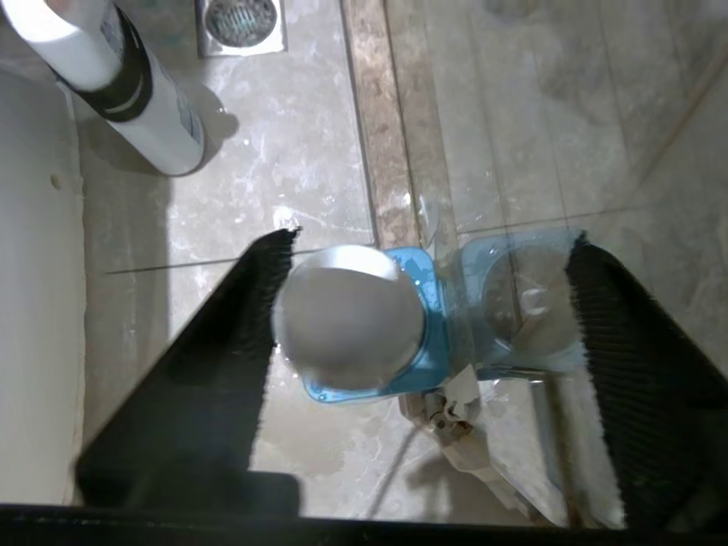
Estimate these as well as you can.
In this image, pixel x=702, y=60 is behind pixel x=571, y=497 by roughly 3 in.
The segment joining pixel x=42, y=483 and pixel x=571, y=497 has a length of 19 in.
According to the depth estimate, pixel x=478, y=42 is 21 in from the camera.
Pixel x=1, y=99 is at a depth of 18 in.
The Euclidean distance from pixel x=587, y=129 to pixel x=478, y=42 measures 6 in.
